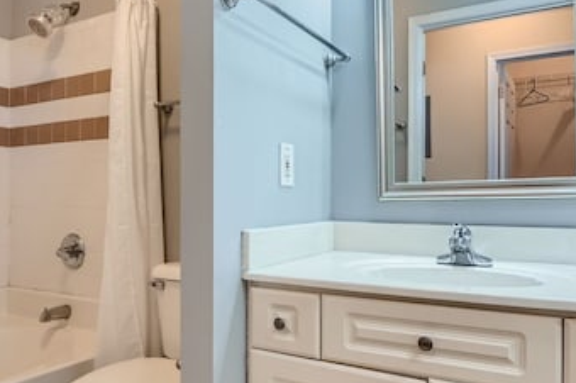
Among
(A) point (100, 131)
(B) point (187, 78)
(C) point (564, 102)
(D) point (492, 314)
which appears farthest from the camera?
(A) point (100, 131)

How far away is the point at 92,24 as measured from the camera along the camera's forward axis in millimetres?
2175

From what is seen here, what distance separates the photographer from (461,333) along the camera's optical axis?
1.00 meters

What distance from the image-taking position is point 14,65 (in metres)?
2.41

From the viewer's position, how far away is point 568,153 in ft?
4.57

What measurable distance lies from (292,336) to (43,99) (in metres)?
1.87

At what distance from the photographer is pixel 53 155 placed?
2.26 m

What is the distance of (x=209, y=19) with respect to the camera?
1.14 metres

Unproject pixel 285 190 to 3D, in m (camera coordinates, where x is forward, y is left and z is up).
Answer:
(1.43, 0.01, 0.00)

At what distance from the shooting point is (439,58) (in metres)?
1.59

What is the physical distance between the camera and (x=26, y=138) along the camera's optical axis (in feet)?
7.71

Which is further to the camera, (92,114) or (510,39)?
(92,114)

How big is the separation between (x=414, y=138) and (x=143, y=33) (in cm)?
113

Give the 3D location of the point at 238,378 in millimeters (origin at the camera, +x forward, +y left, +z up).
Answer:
(1206, 132, -490)

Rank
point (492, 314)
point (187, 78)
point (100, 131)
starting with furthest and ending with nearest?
1. point (100, 131)
2. point (187, 78)
3. point (492, 314)

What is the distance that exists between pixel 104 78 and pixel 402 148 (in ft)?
4.57

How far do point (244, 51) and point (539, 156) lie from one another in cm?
92

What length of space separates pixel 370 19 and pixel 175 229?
1.11 metres

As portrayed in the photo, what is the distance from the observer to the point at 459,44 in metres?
1.56

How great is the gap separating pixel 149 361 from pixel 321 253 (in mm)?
743

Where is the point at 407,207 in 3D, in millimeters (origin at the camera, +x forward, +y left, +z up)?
(1614, -402, -57)

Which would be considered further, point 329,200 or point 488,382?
point 329,200

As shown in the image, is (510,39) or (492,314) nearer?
(492,314)
